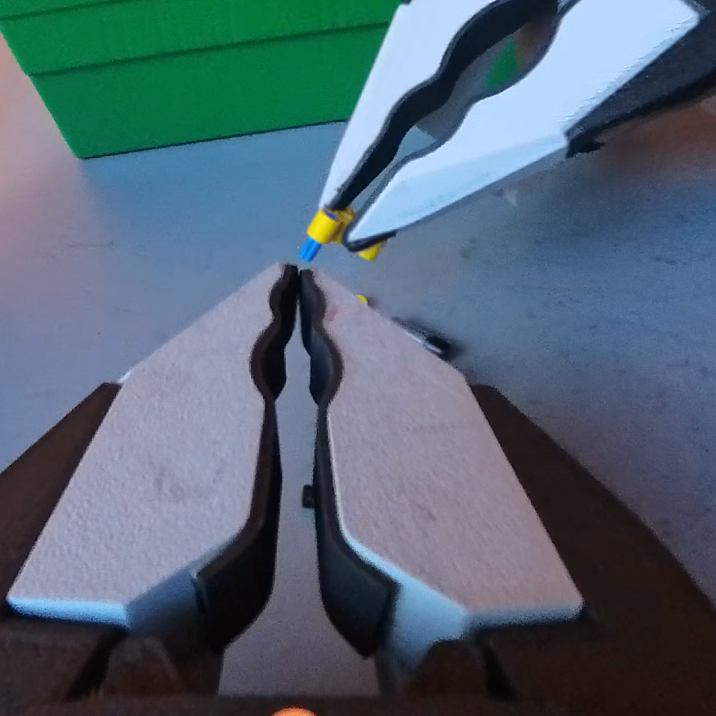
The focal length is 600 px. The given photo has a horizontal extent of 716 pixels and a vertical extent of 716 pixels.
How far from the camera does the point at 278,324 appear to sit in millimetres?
111

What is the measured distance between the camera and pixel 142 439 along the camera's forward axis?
8.3 cm

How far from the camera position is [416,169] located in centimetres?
16.6

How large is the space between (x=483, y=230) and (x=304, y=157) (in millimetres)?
96

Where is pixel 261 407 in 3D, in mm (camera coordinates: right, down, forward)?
(-16, 7, 93)

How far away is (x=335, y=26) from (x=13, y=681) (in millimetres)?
275

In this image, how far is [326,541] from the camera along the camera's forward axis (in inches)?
2.97

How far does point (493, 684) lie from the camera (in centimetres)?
6.3

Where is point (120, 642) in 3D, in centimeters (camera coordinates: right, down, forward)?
(-2.5, 2.9, 6.2)

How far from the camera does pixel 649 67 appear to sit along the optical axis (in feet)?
0.505

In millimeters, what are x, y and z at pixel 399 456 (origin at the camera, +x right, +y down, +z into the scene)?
(5, 13, 84)

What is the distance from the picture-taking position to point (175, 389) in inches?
3.62

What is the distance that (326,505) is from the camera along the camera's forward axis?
3.04 inches

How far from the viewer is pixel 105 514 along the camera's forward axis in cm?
7.3
